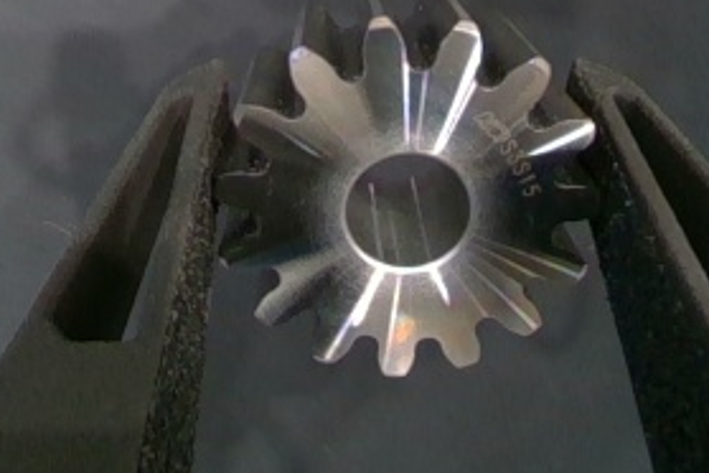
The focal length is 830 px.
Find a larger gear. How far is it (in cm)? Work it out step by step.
Location: (372, 199)
Endpoints: (389, 375), (416, 7)
Apparent size = √((416 - 389)² + (375 - 7)²) = 369 px
Real size ≈ 5.0 cm
Depth = focal length · real size / apparent size = 830 · 5.0 / 369 = 11.2 cm
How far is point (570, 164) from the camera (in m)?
0.11
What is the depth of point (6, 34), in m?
0.18
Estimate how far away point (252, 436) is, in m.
0.23
